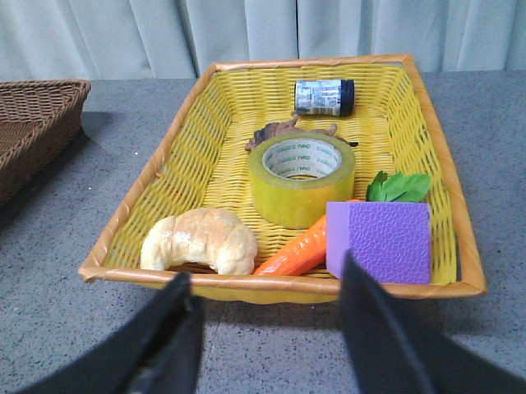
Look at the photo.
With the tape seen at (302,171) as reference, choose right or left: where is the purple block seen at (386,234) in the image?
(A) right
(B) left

A

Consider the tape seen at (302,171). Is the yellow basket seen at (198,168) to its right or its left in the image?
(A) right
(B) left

B

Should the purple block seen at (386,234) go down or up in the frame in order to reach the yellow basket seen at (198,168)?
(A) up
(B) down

A

